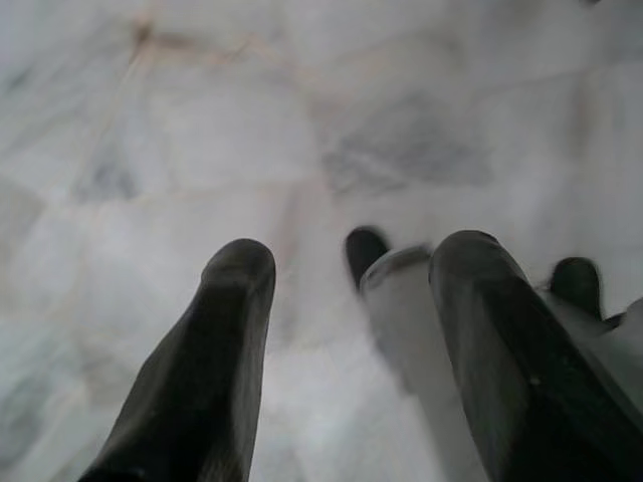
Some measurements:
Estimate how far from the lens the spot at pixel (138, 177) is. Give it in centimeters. 62.8 cm.
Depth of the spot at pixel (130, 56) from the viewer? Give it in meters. 0.613 m.
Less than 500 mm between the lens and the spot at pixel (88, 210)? No.
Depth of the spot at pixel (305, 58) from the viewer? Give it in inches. 23.3 in.
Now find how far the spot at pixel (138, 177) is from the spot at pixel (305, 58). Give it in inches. 12.5 in.
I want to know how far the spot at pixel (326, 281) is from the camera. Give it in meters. 0.627 m.
